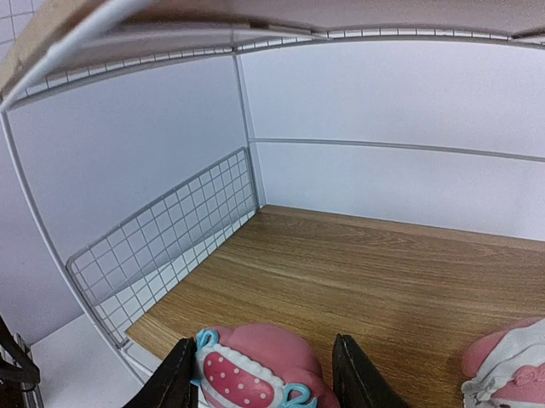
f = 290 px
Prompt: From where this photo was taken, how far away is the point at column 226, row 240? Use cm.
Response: 26 cm

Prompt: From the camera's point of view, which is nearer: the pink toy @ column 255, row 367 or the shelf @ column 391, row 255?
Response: the pink toy

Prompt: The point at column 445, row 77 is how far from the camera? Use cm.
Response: 16 cm

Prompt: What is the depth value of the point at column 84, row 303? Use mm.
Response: 145 mm

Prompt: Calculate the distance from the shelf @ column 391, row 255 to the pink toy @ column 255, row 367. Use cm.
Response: 16 cm

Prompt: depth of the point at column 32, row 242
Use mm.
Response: 433 mm

